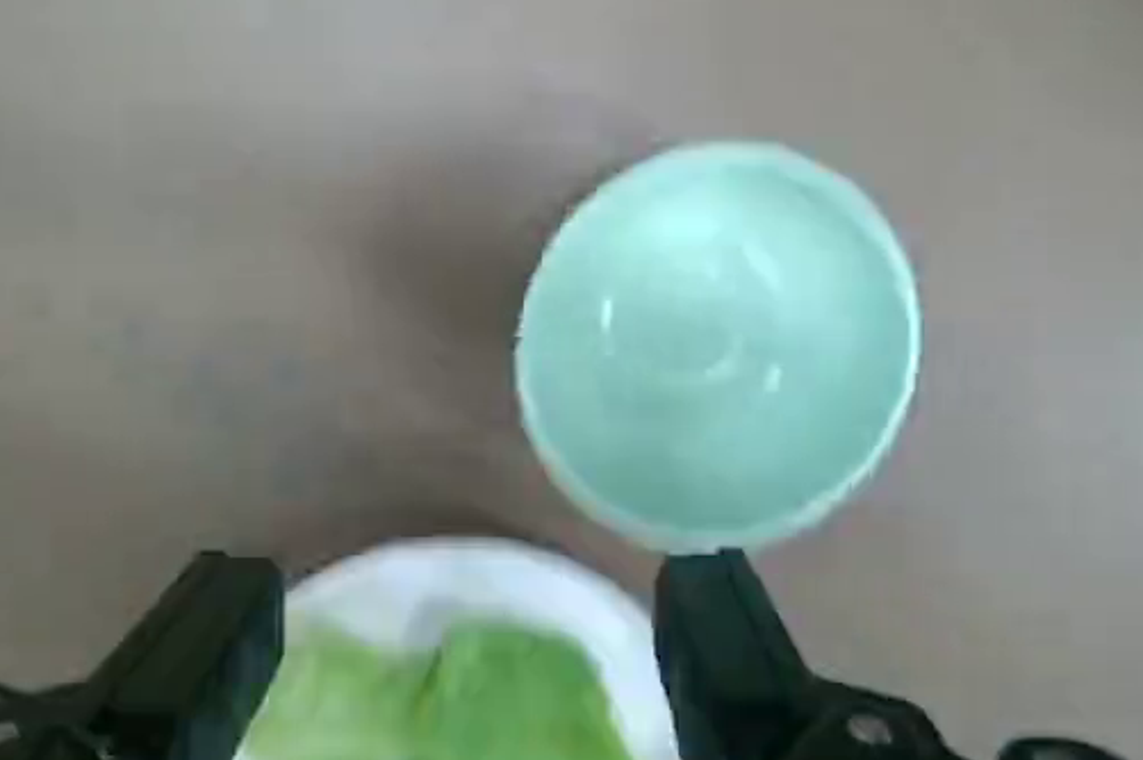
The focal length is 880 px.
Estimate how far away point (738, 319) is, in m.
0.293
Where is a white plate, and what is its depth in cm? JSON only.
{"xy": [395, 595], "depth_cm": 30.7}
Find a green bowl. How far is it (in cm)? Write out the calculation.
Position in the image: (718, 349)
Edge pixels: (517, 348), (918, 348)
Size in pixels = 918 - 517 = 401 px
Real size ≈ 12.2 cm
Depth = focal length × real size / size in pixels = 880 × 12.2 / 401 = 26.8 cm
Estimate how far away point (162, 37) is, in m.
0.280
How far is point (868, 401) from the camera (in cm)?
27.7
